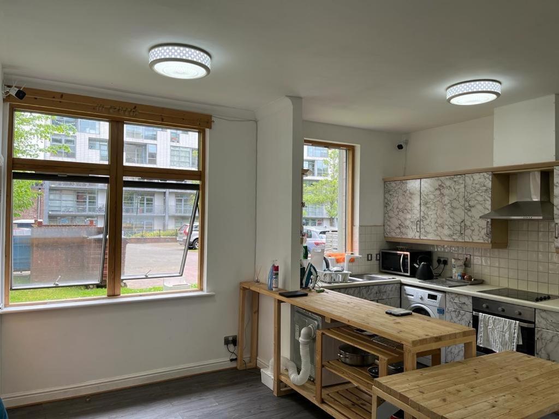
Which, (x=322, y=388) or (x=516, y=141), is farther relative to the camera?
(x=516, y=141)

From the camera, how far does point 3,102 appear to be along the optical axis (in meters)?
3.27

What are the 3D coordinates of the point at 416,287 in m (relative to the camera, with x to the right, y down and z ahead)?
(1.52, 0.87, 4.45)

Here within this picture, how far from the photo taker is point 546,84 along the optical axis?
10.9ft

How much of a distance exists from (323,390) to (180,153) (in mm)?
2614

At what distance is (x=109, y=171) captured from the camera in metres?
3.76

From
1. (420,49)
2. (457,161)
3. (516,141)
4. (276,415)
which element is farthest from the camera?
(457,161)

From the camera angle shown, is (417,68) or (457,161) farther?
(457,161)

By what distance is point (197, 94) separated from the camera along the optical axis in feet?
12.3

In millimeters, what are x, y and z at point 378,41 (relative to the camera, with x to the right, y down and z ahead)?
(625, -1059, 2537)

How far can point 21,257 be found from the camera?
11.4 feet

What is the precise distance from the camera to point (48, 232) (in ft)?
11.7

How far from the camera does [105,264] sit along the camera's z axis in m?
3.78

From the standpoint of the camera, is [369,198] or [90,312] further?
[369,198]

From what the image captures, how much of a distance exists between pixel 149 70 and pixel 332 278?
2747 mm

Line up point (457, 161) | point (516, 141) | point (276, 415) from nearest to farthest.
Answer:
1. point (276, 415)
2. point (516, 141)
3. point (457, 161)

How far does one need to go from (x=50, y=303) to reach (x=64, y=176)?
113 cm

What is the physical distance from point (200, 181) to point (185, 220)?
43 centimetres

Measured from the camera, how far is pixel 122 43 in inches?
103

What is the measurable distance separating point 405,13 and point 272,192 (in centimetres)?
222

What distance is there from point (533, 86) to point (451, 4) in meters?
1.81

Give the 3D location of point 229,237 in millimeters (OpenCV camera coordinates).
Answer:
(-528, 291, 4250)

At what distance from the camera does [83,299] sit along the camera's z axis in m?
3.68
